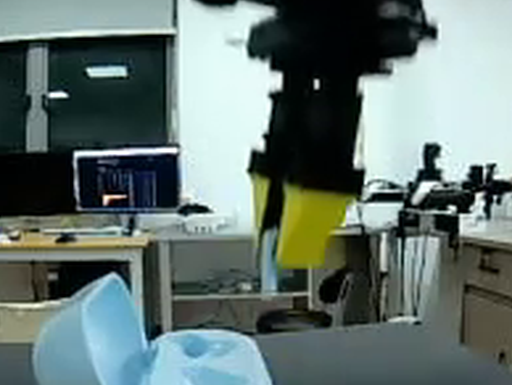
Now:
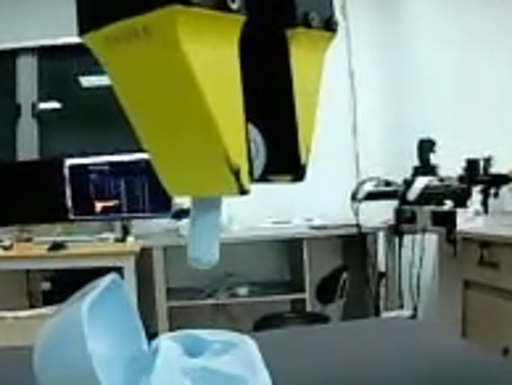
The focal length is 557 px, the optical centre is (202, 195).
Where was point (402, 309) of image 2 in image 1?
[403, 313]
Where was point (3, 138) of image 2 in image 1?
[13, 127]
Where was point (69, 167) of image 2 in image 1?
[78, 160]
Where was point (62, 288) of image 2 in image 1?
[68, 281]
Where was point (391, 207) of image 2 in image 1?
[395, 209]
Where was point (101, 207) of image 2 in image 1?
[109, 199]
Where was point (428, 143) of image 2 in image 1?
[434, 148]
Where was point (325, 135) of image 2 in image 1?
hidden
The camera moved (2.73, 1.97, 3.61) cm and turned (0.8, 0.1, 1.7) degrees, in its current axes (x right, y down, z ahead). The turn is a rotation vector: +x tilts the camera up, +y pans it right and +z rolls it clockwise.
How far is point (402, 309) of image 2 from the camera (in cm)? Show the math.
Same point in image 1: (403, 313)
Lens distortion: too large to triangulate
Estimated depth ~ 233.9 cm
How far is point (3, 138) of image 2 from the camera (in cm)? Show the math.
Same point in image 1: (13, 127)
Lens distortion: too large to triangulate
Estimated depth ~ 301.5 cm
